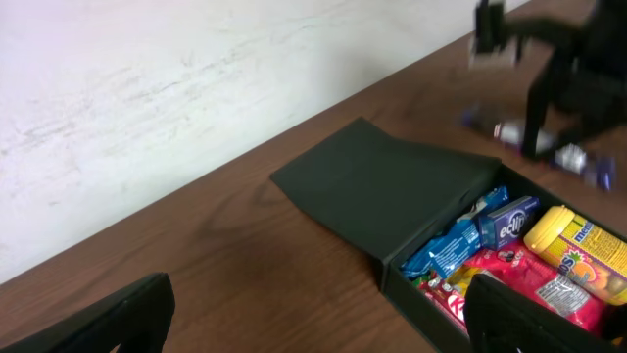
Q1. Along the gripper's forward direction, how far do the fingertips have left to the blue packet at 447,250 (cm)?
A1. 20.9

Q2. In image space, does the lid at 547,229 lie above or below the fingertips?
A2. above

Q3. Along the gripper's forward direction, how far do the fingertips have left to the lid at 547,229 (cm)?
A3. 19.4

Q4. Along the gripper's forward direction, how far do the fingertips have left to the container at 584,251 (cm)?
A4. 16.8

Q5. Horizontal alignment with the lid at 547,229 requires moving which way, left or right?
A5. right

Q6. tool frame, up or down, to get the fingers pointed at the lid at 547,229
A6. down

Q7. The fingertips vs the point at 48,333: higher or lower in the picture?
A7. higher

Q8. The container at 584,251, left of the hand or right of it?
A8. right

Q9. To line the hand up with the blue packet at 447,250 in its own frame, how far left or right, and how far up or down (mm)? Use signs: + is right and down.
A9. +146, +155

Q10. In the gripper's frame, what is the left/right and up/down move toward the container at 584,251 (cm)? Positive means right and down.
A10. +25.6, +12.4

